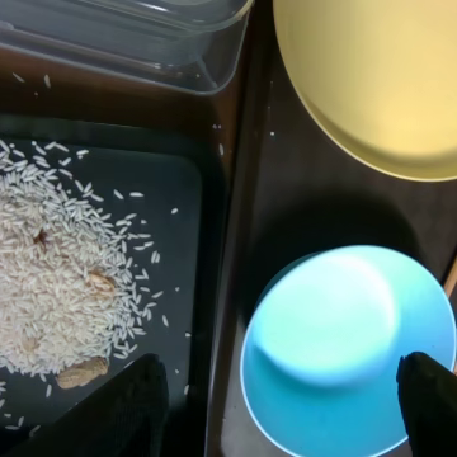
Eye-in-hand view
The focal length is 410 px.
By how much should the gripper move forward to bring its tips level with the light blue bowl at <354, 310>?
In the gripper's forward direction, the gap from the tips to the light blue bowl at <354, 310> measures 0.14 metres.
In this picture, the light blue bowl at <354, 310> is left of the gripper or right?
In the photo, the light blue bowl at <354, 310> is found to the right of the gripper.
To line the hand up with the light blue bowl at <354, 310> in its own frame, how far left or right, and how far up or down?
In gripper coordinates, pointing the fingers straight at the light blue bowl at <354, 310> calls for a shift of 0.05 metres right and 0.09 metres down.
